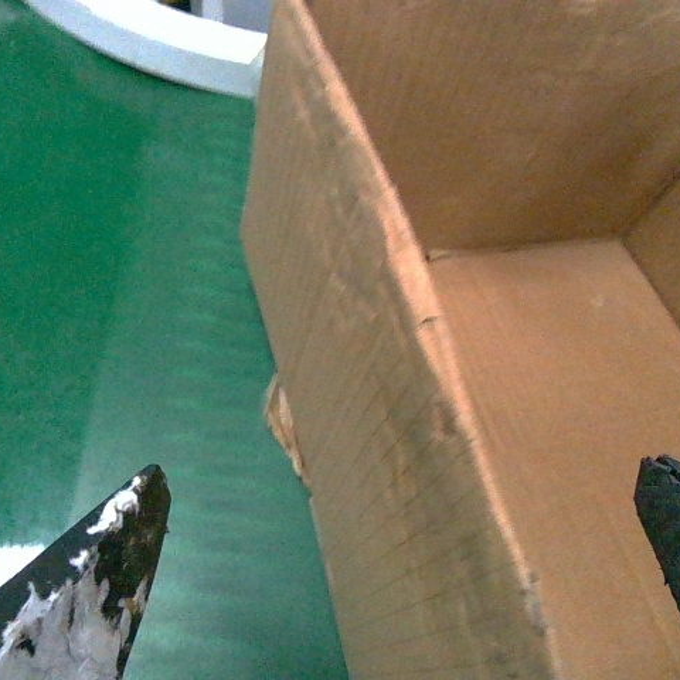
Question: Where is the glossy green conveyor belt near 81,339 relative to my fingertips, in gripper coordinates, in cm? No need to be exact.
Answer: 17 cm to the left, 9 cm down and 22 cm forward.

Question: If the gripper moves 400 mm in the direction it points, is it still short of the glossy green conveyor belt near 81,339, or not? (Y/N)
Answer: N.

